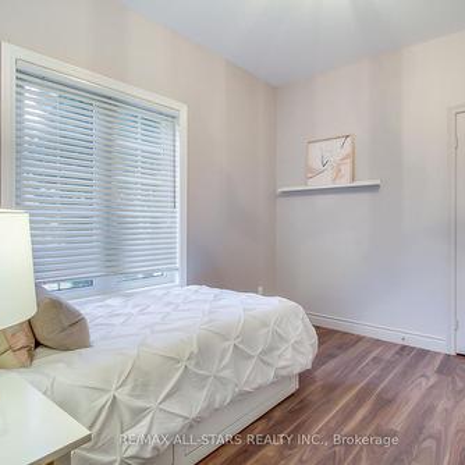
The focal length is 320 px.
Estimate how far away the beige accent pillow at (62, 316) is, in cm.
133.9
